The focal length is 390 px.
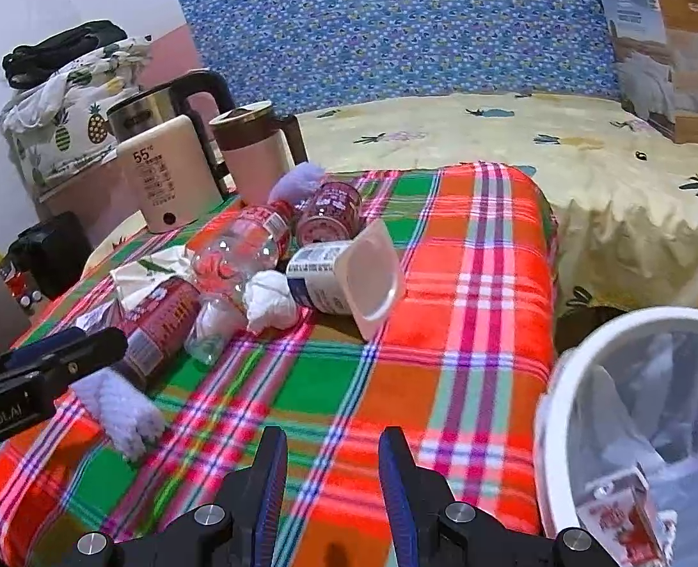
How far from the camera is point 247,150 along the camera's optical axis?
0.475 meters

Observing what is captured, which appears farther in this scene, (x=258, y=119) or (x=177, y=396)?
(x=258, y=119)

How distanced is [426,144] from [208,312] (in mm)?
783

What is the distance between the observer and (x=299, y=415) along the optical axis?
8.48 inches

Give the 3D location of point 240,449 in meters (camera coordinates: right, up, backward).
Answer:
(-0.060, -0.092, -0.201)

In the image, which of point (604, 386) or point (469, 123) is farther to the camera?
point (469, 123)

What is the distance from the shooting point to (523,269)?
0.289 meters

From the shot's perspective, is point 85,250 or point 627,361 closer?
point 627,361

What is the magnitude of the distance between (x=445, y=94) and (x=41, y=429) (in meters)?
1.528

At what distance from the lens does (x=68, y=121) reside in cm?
93.3

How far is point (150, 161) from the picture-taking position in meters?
0.496

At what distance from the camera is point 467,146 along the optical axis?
0.847m

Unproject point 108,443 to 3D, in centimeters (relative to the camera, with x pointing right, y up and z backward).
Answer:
(-16.5, -10.5, -21.7)

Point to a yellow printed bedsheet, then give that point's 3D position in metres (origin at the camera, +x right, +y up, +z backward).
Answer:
(626, 174), at (0.521, 0.227, -0.593)

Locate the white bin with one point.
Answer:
(562, 391)

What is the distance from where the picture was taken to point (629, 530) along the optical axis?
17.9 cm

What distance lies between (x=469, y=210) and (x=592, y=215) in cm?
28.9

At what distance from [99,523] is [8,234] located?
1.492 meters

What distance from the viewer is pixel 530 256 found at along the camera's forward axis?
0.305 metres
